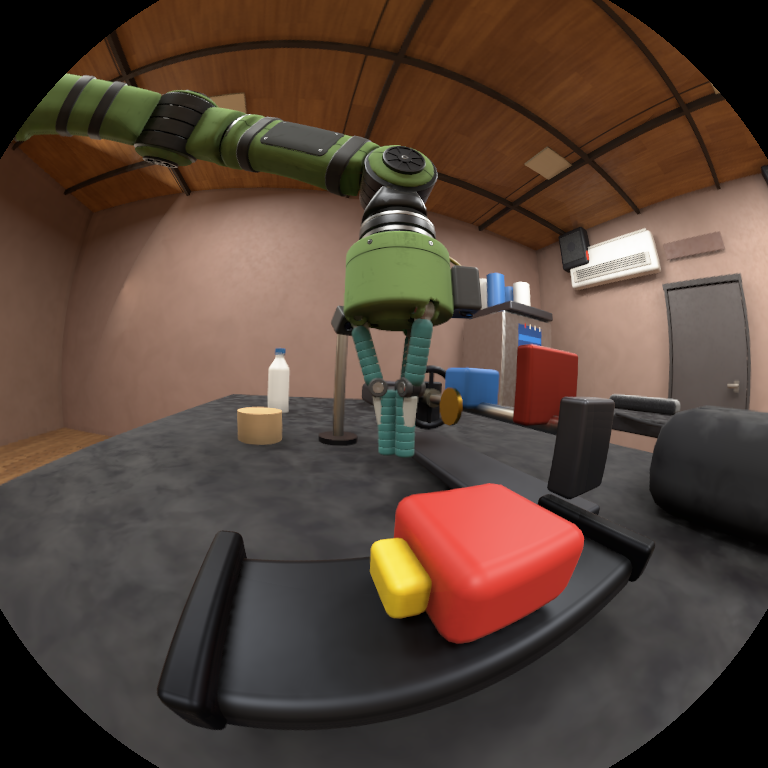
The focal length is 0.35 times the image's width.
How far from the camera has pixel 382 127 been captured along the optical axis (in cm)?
160.9

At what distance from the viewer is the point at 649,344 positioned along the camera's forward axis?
6.249 feet

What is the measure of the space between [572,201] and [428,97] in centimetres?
210.1

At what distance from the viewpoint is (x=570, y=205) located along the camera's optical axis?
2.193 metres

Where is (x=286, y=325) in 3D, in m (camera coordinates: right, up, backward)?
(-1.022, 0.613, -2.639)

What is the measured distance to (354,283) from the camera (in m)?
0.172

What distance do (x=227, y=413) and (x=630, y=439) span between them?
11.863 feet

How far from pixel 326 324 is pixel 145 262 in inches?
97.92

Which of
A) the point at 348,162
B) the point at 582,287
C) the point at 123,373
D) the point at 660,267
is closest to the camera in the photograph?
the point at 348,162

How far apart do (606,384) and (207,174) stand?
5375 millimetres

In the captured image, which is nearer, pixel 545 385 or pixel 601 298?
pixel 545 385

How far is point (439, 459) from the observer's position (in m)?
0.313

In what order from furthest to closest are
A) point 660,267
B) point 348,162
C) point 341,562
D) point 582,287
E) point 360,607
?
point 582,287 > point 660,267 > point 348,162 > point 341,562 > point 360,607

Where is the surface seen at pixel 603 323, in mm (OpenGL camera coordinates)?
(2773, 764, -2531)

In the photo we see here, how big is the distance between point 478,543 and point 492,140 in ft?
9.513

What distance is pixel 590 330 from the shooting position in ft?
8.995

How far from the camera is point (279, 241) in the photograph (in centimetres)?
254.6

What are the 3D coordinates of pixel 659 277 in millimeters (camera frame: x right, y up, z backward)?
(3046, 1178, -1656)

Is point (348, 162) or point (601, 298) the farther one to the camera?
point (601, 298)

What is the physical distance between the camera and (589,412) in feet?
0.449

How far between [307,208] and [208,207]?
1.266 metres

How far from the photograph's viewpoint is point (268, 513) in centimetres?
19.6

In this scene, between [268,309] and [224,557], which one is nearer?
[224,557]
